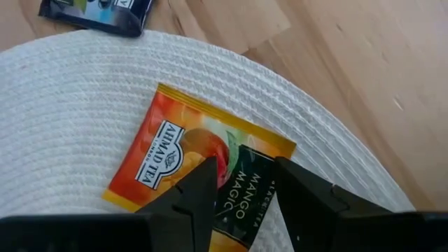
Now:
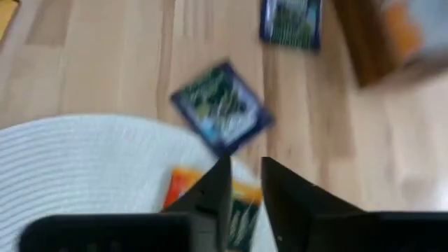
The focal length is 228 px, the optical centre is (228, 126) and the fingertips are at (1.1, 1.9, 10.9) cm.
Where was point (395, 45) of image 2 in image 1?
out of view
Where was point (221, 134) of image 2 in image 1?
[115, 4]
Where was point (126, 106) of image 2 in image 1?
out of view
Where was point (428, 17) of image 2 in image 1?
out of view
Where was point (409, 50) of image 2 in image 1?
out of view
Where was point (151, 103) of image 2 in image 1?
[24, 24]
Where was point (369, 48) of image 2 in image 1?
out of view
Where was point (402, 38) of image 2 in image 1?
out of view
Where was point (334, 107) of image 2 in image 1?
out of view
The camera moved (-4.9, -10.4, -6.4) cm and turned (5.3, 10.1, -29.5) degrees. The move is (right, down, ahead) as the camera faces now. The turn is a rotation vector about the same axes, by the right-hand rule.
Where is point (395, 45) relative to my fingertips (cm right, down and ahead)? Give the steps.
In image 1: out of view, so can't triangulate
Depth ~ 19.4 cm
Right of the camera ~ 14.5 cm
Down from the camera ~ -7.1 cm
Offset = (right, down, depth) - fingertips = (14.5, -7.1, 19.4) - (1.1, 1.9, 10.9) = (13.4, -9.0, 8.5) cm
Would the fingertips close on that exact spot? no
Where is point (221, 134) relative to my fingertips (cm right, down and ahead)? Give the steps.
In image 1: (115, 4)
Lens distortion: small
Without the rotation = (115, 4) rotated by (-5.3, -10.1, 29.5) degrees = (145, -29)
Parallax in y = -29 - 134 = -163 px
Pixels from centre = -29 - 126 = -155 px
Depth = (focal length * move down - pixels from centre * move ahead) / parallax = (228 * (-10.4) - (-155) * (-6.4)) / (-163) = (-2371.2 - 992) / (-163) = -3363.2 / (-163) = 20.6 cm
Right of the camera = (x - centre x) * depth / focal length = (221 - 228) * 20.6 / 228 = -0.6 cm
Down from the camera = (y - centre y) * depth / focal length = (134 - 126) * 20.6 / 228 = 0.7 cm
Offset = (right, down, depth) - fingertips = (-0.6, 0.7, 20.6) - (1.1, 1.9, 10.9) = (-1.7, -1.2, 9.7) cm
Would the fingertips close on that exact spot? no
